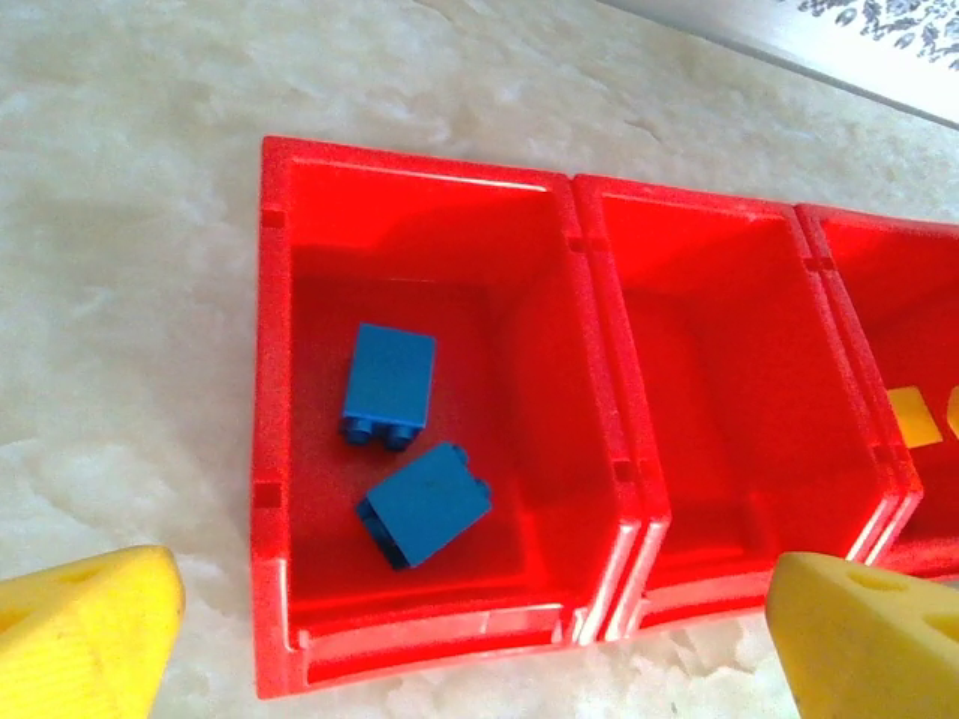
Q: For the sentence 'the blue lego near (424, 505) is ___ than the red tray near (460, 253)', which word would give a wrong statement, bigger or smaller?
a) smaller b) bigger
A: b
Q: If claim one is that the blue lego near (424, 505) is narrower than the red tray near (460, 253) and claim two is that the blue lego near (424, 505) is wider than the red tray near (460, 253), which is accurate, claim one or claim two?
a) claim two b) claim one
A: b
